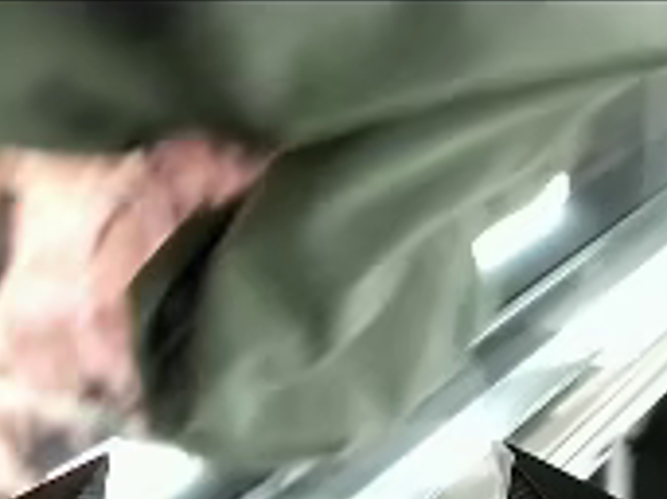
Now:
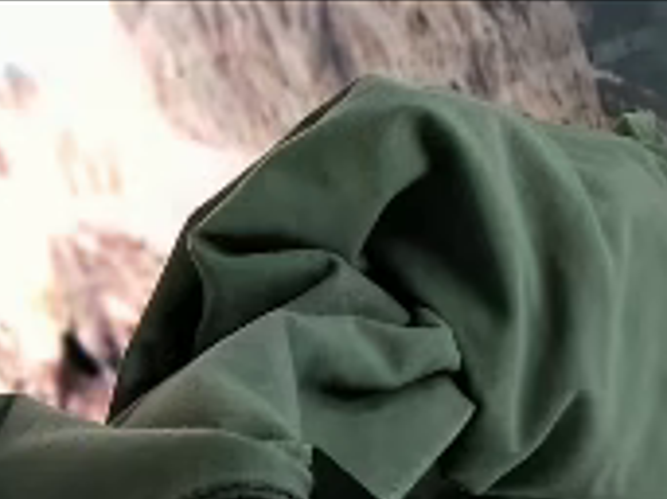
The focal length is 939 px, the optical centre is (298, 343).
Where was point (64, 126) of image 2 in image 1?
out of view
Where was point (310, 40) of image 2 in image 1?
out of view
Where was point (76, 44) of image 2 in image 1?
out of view
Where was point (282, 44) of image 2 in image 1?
out of view
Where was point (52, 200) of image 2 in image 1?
out of view
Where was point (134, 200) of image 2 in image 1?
out of view
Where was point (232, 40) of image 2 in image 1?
out of view
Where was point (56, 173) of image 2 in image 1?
out of view
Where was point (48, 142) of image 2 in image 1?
out of view
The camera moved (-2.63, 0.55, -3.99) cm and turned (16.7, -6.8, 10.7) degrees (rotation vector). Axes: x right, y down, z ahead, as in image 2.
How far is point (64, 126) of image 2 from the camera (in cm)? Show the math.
In image 1: out of view, so can't triangulate
Estimated depth ≈ 27.2 cm
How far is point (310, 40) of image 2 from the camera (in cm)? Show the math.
In image 1: out of view, so can't triangulate
Estimated depth ≈ 33.3 cm
